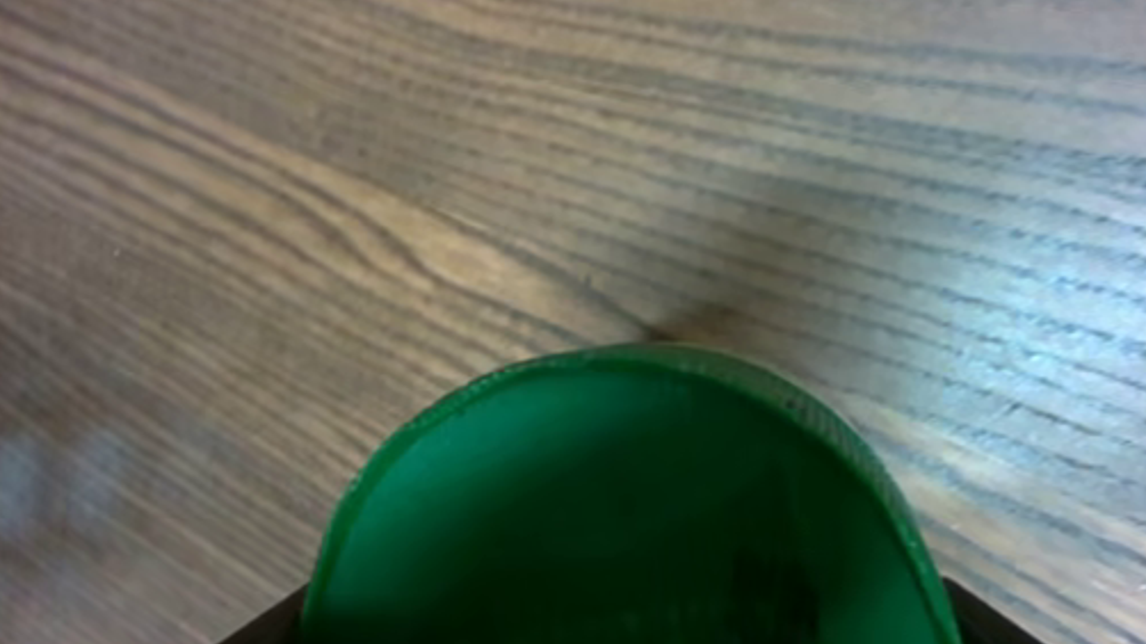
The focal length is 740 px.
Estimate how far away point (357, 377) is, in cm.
17.4
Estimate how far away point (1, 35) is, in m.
0.203
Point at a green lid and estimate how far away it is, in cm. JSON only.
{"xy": [628, 581], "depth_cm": 7.1}
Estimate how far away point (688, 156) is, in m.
0.156
